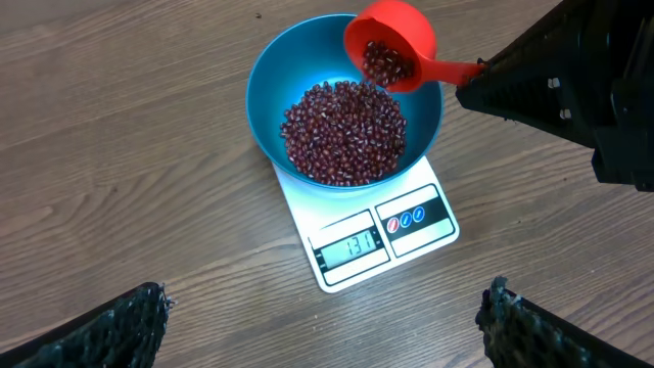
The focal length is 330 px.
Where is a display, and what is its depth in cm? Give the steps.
Position in the image: (355, 245)
Edge pixels: (324, 259), (372, 238)
Size in pixels = sqrt((372 - 324)**2 + (259 - 238)**2) = 52 px
Physical size ~ 5.2 cm
Distance = focal length * physical size / size in pixels = 330 * 5.2 / 52 = 33.0 cm
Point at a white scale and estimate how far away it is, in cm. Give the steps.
Position in the image: (369, 229)
Edge pixels: (298, 231), (436, 176)
Size in pixels = sqrt((436 - 298)**2 + (231 - 176)**2) = 149 px
Physical size ~ 15.2 cm
Distance = focal length * physical size / size in pixels = 330 * 15.2 / 149 = 33.7 cm
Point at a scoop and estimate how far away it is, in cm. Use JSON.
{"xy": [391, 21], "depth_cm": 20.2}
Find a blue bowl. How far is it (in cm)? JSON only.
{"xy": [302, 60], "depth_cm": 33.0}
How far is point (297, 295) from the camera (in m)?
0.332
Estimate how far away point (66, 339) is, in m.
0.062
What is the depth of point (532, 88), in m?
0.176
